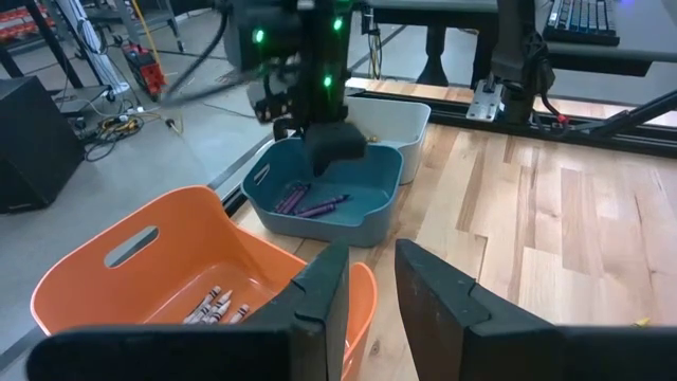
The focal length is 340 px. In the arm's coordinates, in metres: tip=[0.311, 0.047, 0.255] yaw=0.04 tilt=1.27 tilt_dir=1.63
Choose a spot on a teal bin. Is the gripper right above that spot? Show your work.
Teal bin: pixel (365, 178)
Where the gripper would land: below the image
Offset right in the image ≈ 0.014 m
Offset up in the image ≈ 0.362 m
Image right, in the arm's axes = (cos(yaw), sin(yaw)) = (cos(0.04), sin(0.04)) = (0.999, 0.040)
Image up, in the arm's axes = (-sin(yaw), cos(yaw)) = (-0.040, 0.999)
Move = offset right * image right + offset up * image up = 0.014 * (0.999, 0.040) + 0.362 * (-0.040, 0.999) = (0.000, 0.362) m
Goal = tip + move = (0.311, 0.047) + (0.000, 0.362) = (0.311, 0.409) m
Length of the move = sqrt(0.000^2 + 0.362^2) = 0.362 m
Lined up (within 0.02 m)? 0.362 >= 0.02, so no
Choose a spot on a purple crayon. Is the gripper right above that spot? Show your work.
Purple crayon: pixel (336, 200)
Where the gripper would land: below the image
Offset right in the image ≈ -0.031 m
Offset up in the image ≈ 0.335 m
Image right, in the arm's axes = (cos(yaw), sin(yaw)) = (cos(0.04), sin(0.04)) = (0.999, 0.040)
Image up, in the arm's axes = (-sin(yaw), cos(yaw)) = (-0.040, 0.999)
Move = offset right * image right + offset up * image up = -0.031 * (0.999, 0.040) + 0.335 * (-0.040, 0.999) = (-0.044, 0.333) m
Goal = tip + move = (0.311, 0.047) + (-0.044, 0.333) = (0.267, 0.380) m
Length of the move = sqrt((-0.044)^2 + 0.333^2) = 0.336 m
Lined up (within 0.02 m)? 0.336 >= 0.02, so no
